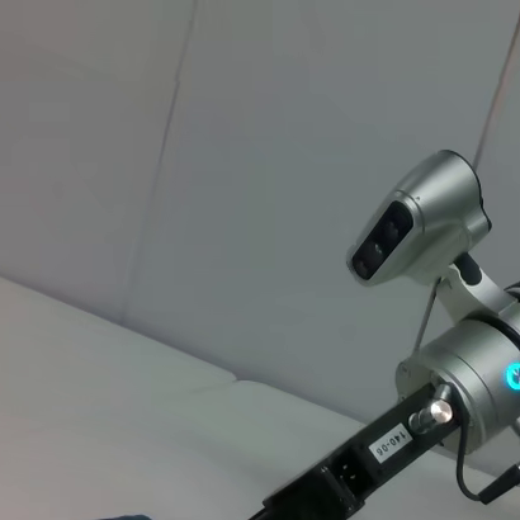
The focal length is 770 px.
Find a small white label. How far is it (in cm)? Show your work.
Position in the image: (387, 447)
Edges: (373, 456), (407, 431)
Size in the image = √((407 - 373)² + (456 - 431)²) = 42 px
Actual size ≈ 2.3 cm
Distance = focal length · actual size / size in the image = 770 · 2.3 / 42 = 42.2 cm
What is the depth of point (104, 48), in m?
1.011
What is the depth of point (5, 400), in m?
0.653
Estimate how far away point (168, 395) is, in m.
0.788
